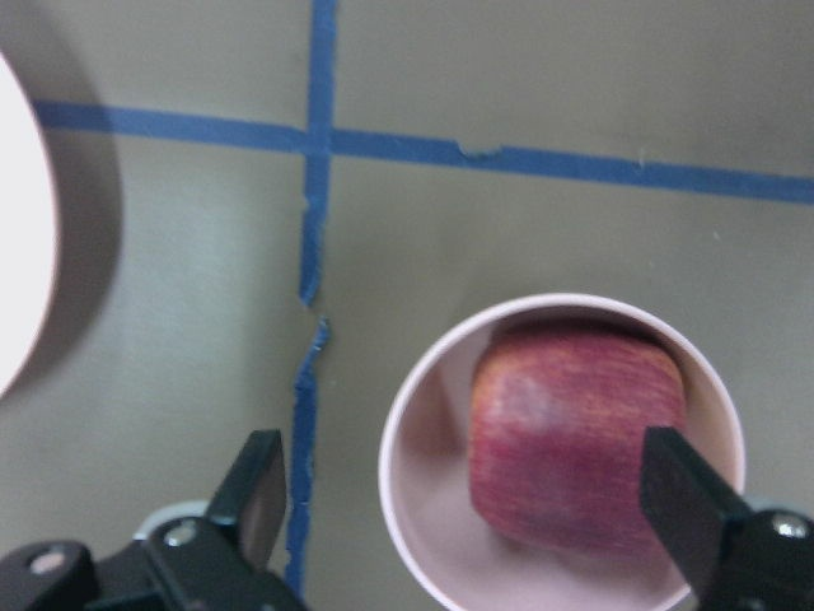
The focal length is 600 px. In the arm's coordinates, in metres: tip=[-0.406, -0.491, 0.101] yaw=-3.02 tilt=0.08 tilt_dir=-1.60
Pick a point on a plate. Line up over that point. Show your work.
Plate: at (29, 219)
Spot straight below the gripper: (449, 382)
Gap right in the picture: about -0.149 m
Gap up in the picture: about 0.064 m
Picture right, in the arm's axes = (cos(yaw), sin(yaw)) = (cos(-3.02), sin(-3.02)) = (-0.993, -0.121)
Picture up, in the arm's axes = (-sin(yaw), cos(yaw)) = (0.121, -0.993)
Move = gap right * picture right + gap up * picture up = -0.149 * (-0.993, -0.121) + 0.064 * (0.121, -0.993) = (0.156, -0.046) m
Goal = tip + move = (-0.406, -0.491) + (0.156, -0.046) = (-0.250, -0.537) m
Distance to move = sqrt(0.156^2 + (-0.046)^2) = 0.163 m
Already lined up (within 0.02 m)? 0.163 >= 0.02, so no
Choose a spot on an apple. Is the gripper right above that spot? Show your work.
Apple: at (566, 393)
Spot straight below the gripper: (449, 382)
Gap right in the picture: about 0.032 m
Gap up in the picture: about 0.009 m
Picture right, in the arm's axes = (cos(yaw), sin(yaw)) = (cos(-3.02), sin(-3.02)) = (-0.993, -0.121)
Picture up, in the arm's axes = (-sin(yaw), cos(yaw)) = (0.121, -0.993)
Move = gap right * picture right + gap up * picture up = 0.032 * (-0.993, -0.121) + 0.009 * (0.121, -0.993) = (-0.031, -0.013) m
Goal = tip + move = (-0.406, -0.491) + (-0.031, -0.013) = (-0.437, -0.504) m
Distance to move = sqrt((-0.031)^2 + (-0.013)^2) = 0.034 m
Lined up (within 0.02 m)? 0.034 >= 0.02, so no
